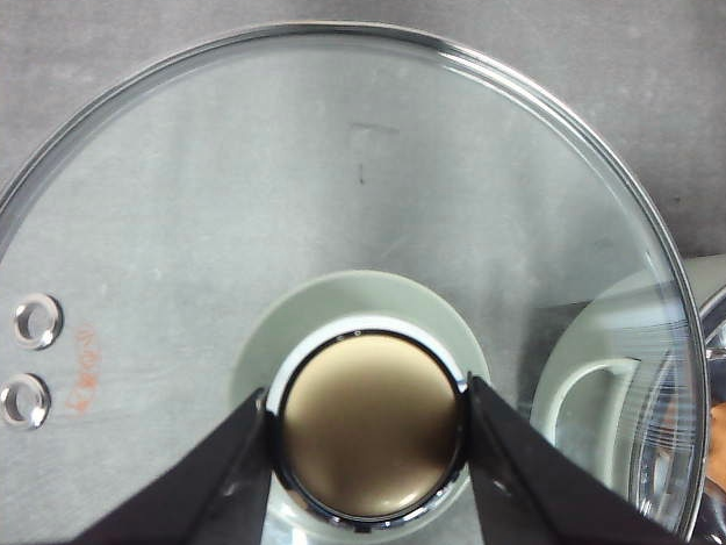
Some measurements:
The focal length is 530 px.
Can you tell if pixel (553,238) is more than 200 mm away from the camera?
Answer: Yes.
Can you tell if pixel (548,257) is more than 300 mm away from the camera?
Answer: Yes.
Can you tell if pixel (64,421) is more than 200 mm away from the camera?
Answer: Yes.
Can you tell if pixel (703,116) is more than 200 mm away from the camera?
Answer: Yes.
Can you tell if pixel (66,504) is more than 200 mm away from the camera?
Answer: Yes.
